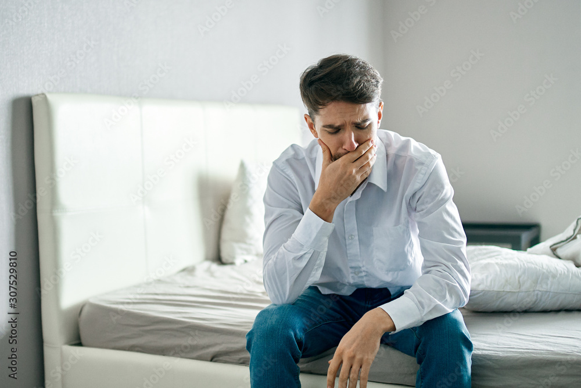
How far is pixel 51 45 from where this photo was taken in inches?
63.7

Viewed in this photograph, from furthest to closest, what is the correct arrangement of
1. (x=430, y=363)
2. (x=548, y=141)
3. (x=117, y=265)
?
(x=548, y=141) → (x=117, y=265) → (x=430, y=363)

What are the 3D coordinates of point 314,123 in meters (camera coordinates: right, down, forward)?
(0.06, -0.18, 1.35)

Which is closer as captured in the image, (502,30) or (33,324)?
(33,324)

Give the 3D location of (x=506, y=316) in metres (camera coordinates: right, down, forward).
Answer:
(0.58, 0.33, 1.41)

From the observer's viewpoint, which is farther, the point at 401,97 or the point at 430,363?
the point at 401,97

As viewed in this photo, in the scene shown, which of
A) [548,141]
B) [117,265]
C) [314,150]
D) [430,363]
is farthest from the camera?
[548,141]

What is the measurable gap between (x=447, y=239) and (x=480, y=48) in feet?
8.66

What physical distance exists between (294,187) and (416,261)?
373mm

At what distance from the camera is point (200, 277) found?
194 centimetres

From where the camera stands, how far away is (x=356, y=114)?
1251 millimetres

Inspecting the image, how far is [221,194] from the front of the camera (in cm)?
228

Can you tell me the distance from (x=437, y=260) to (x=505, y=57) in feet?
8.61

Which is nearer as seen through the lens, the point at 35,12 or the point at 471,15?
the point at 35,12

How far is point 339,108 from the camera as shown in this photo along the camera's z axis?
4.09 feet

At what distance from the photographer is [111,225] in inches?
69.0

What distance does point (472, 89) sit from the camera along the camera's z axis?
11.5 feet

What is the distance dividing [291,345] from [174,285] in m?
0.80

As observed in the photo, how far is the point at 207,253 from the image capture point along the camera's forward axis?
2.22 meters

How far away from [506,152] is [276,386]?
2.79 m

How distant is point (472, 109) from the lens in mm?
3504

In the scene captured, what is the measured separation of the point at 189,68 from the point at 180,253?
0.78 meters

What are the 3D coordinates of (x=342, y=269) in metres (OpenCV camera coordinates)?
(0.13, 0.19, 1.35)
